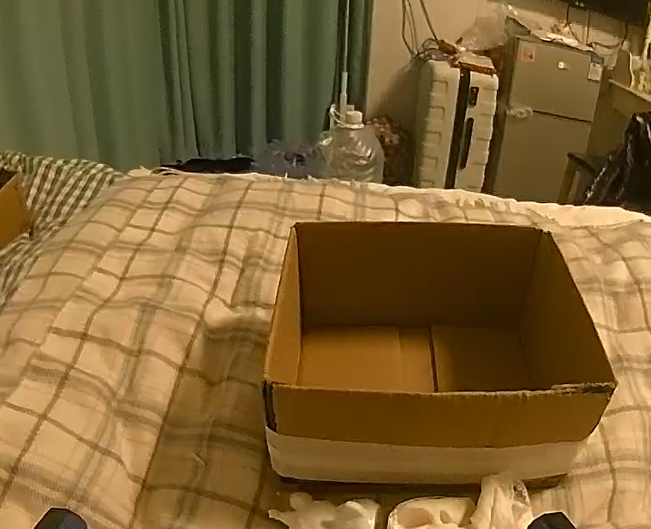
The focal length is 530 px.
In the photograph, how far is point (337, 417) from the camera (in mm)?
267

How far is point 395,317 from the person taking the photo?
43.8cm

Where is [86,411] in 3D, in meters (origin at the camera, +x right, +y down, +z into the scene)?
(-0.161, 0.094, 0.317)

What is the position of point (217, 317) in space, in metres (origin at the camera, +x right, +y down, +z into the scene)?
(-0.087, 0.041, 0.414)

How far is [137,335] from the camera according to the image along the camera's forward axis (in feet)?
1.234

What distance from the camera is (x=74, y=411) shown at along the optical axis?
1.030ft

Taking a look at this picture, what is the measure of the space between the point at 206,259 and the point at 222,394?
0.148 metres

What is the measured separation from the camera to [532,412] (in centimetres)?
26.0

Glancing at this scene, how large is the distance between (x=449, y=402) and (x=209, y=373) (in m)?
0.190

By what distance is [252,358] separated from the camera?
1.272 feet

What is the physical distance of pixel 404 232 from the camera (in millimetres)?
401

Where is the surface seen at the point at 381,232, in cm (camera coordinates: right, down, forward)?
(4.3, -2.5, 40.2)

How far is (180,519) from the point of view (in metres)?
0.287

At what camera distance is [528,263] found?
1.325 feet
